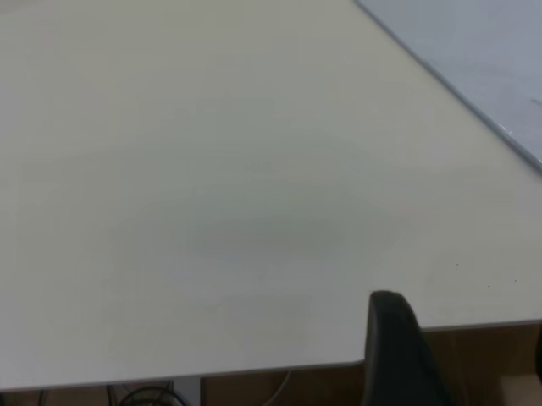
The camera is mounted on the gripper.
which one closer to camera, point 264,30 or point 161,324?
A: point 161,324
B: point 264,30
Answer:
A: point 161,324
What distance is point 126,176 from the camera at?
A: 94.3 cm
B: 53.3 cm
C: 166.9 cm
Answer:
B: 53.3 cm
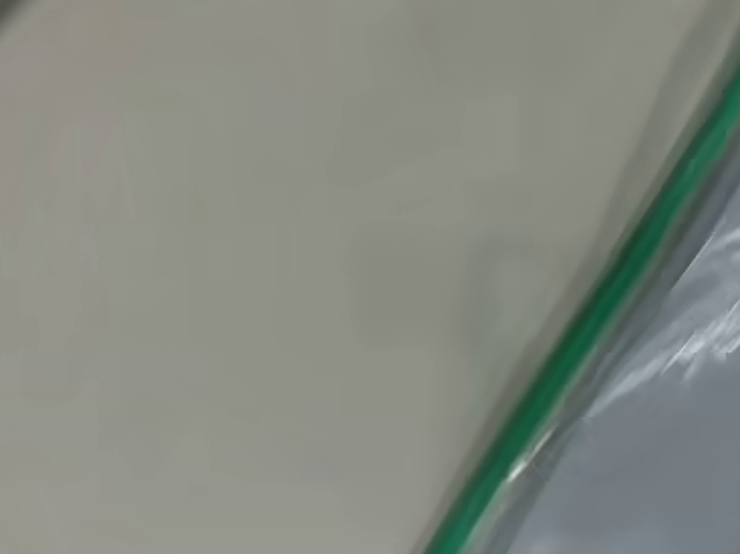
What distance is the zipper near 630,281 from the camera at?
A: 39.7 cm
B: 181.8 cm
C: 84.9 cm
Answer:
A: 39.7 cm
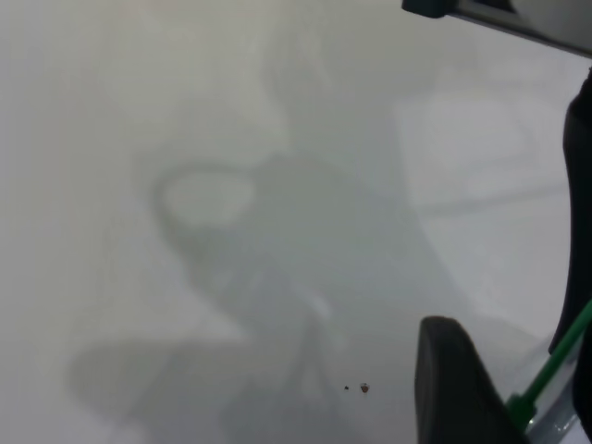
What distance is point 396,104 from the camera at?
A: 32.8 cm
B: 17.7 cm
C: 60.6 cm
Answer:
A: 32.8 cm
